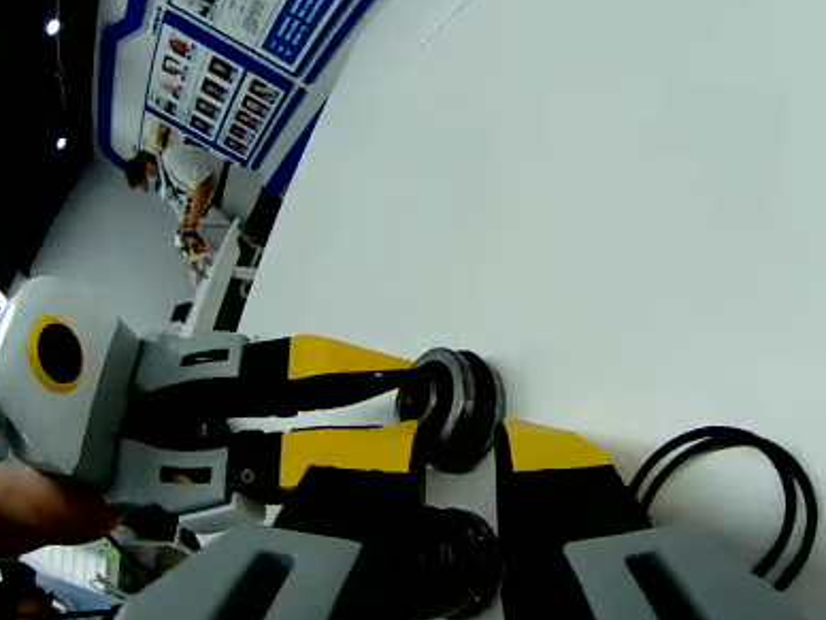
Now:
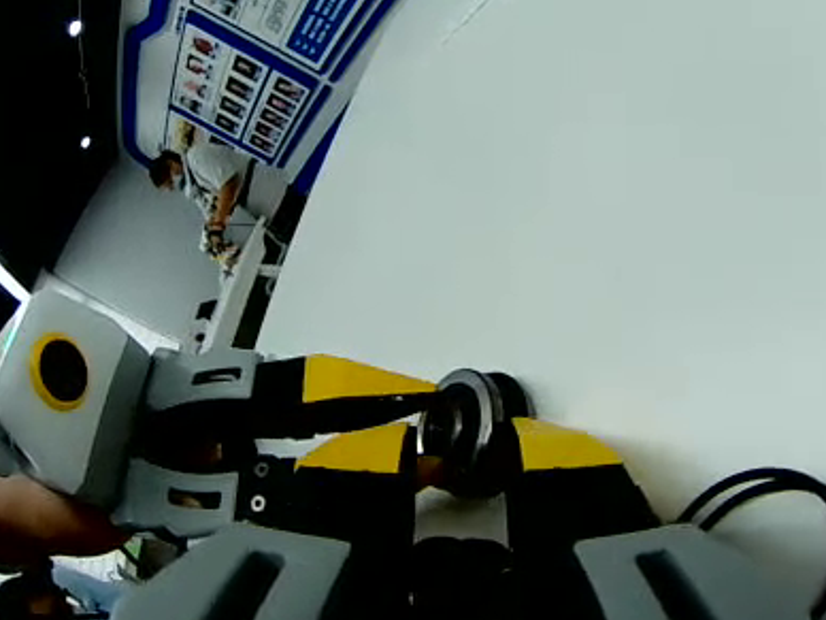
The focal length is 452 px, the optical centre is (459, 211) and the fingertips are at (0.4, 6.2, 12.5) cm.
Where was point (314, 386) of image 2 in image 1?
[298, 365]
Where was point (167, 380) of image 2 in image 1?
[156, 362]
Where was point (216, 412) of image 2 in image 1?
[204, 392]
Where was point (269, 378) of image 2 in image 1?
[255, 358]
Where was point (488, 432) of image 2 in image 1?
[461, 405]
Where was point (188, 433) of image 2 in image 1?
[178, 413]
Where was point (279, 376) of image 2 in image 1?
[265, 355]
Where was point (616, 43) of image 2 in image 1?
[587, 47]
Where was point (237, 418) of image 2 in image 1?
[225, 397]
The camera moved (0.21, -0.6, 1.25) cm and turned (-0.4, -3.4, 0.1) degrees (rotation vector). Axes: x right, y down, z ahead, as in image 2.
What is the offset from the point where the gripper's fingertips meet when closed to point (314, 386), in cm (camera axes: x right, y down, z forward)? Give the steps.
Match in image 1: (298, 365)
Lens distortion: too large to triangulate
Estimated depth: about 14.0 cm
Right of the camera: about -5.0 cm
Down from the camera: about 6.0 cm
From the fingertips = (right, down, depth) - fingertips = (-5.0, 6.0, 14.0) - (0.4, 6.2, 12.5) = (-5.4, -0.2, 1.5) cm
Between the fingers? no
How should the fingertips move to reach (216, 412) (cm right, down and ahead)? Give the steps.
Match in image 1: (204, 392)
Lens distortion: too large to triangulate
Estimated depth: about 14.2 cm
Right of the camera: about -9.3 cm
Down from the camera: about 7.7 cm
From the fingertips = (right, down, depth) - fingertips = (-9.3, 7.7, 14.2) - (0.4, 6.2, 12.5) = (-9.7, 1.5, 1.7) cm
Between the fingers? no
